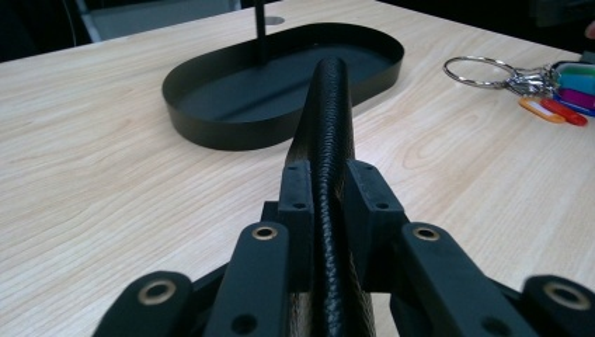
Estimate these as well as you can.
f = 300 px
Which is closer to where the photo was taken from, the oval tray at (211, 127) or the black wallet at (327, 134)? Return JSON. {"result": "black wallet"}
